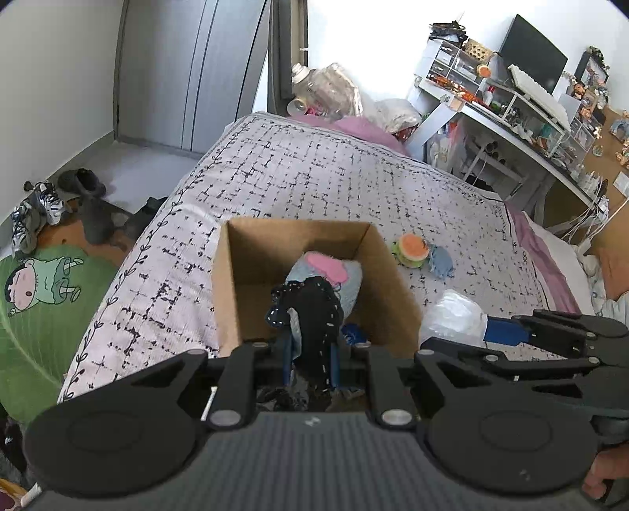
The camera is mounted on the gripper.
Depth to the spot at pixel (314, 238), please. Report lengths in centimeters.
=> 30.0
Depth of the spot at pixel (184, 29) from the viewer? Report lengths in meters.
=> 0.900
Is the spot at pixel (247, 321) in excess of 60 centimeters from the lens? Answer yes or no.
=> No.
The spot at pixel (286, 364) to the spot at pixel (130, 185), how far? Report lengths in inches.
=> 51.6
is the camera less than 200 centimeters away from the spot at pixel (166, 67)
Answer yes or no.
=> Yes.
